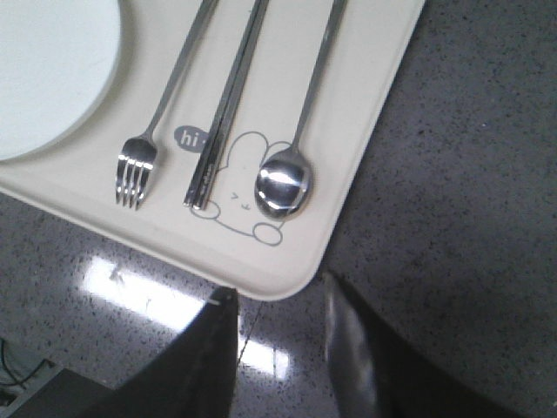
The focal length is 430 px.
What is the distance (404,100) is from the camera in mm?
298

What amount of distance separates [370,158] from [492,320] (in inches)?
4.95

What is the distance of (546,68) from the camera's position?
0.966ft

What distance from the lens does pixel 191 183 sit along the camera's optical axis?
29.2 cm

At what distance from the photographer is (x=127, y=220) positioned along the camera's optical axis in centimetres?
29.3

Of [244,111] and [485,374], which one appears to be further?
[244,111]

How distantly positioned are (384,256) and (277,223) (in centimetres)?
7.3

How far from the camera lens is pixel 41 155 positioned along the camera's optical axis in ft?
1.00

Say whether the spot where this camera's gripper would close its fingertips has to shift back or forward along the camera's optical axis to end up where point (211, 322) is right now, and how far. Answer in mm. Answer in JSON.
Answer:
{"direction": "back", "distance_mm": 25}

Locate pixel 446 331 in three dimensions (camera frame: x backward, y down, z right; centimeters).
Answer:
(-26.8, 8.2, 10.6)

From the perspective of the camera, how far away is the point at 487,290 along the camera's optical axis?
0.27m

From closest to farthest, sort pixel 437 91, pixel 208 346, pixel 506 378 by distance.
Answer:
1. pixel 208 346
2. pixel 506 378
3. pixel 437 91

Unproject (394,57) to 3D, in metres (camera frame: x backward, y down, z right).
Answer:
(-0.298, -0.098, 0.082)

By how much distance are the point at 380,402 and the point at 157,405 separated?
0.110 ft

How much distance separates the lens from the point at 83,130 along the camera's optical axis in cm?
30.7

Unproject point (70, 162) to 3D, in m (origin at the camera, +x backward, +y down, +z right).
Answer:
(-0.304, -0.026, -0.144)

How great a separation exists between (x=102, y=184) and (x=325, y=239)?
0.16m

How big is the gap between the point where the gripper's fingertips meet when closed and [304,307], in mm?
165

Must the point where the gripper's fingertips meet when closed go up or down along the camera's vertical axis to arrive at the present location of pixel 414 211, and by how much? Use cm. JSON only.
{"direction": "up", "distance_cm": 2.4}

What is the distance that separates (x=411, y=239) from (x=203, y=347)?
223mm

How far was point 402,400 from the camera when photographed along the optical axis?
64 millimetres

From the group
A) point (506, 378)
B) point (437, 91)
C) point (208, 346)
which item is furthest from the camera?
point (437, 91)

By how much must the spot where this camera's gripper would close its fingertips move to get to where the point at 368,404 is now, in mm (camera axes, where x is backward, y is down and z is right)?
(43, 3, 13)

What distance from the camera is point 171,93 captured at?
0.31 metres

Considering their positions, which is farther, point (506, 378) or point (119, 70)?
point (119, 70)

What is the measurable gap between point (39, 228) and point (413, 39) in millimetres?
293

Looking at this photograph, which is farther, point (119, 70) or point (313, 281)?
point (119, 70)
